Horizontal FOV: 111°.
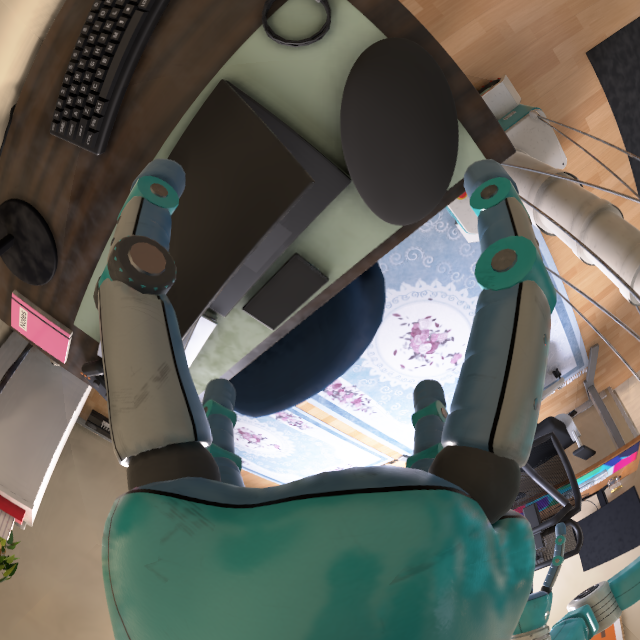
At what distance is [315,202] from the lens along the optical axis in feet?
1.433

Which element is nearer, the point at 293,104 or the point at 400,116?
the point at 400,116

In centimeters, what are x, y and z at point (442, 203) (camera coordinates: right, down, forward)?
(18.0, -17.1, 44.4)

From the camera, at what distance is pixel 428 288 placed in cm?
142.2

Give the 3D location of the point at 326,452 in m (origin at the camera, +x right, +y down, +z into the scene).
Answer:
(0.049, 0.991, 2.346)

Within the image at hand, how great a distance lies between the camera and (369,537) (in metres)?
0.027

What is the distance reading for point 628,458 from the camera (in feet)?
3.857

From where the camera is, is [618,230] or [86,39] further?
[618,230]

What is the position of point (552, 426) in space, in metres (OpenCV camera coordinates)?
(1.199, 0.549, 1.357)

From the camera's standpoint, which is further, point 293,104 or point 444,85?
point 293,104

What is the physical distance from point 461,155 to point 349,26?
0.230 m

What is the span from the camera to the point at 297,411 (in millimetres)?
2008

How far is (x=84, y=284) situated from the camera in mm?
537

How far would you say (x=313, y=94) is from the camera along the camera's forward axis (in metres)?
0.352

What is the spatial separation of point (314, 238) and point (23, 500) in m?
1.201

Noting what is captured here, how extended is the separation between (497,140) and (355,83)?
22.5 cm

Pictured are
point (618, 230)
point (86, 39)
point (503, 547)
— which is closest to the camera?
point (503, 547)

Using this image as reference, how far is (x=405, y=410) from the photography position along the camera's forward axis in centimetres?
199.9

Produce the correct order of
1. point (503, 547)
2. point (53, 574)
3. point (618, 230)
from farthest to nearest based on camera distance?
point (53, 574)
point (618, 230)
point (503, 547)

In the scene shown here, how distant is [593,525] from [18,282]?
3042 mm

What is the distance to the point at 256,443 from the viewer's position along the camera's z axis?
7.495ft

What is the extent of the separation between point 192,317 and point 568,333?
2.032m

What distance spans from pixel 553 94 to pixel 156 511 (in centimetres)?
150.7
